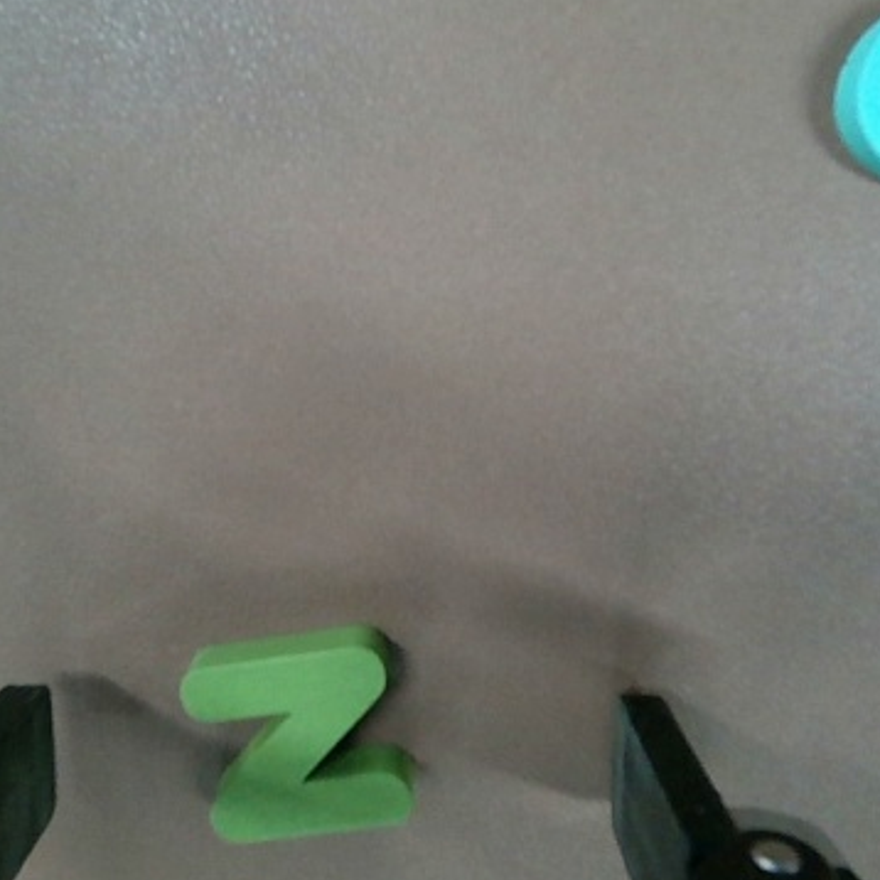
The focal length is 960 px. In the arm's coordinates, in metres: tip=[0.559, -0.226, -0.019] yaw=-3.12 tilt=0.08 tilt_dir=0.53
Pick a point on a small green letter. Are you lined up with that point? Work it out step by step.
Small green letter: pixel (318, 682)
Where the gripper would land: (333, 739)
Offset right in the picture ≈ 0.001 m
Offset up in the picture ≈ 0.020 m
Picture right, in the arm's axes = (cos(yaw), sin(yaw)) = (cos(-3.12), sin(-3.12)) = (-1.000, -0.022)
Picture up, in the arm's axes = (-sin(yaw), cos(yaw)) = (0.022, -1.000)
Move = offset right * picture right + offset up * picture up = 0.001 * (-1.000, -0.022) + 0.020 * (0.022, -1.000) = (-0.001, -0.020) m
Target = tip + move = (0.559, -0.226) + (-0.001, -0.020) = (0.558, -0.246) m
Length of the move = sqrt((-0.001)^2 + (-0.020)^2) = 0.02002 m
Lined up (within 0.02 m)? 0.02002 >= 0.02, so no
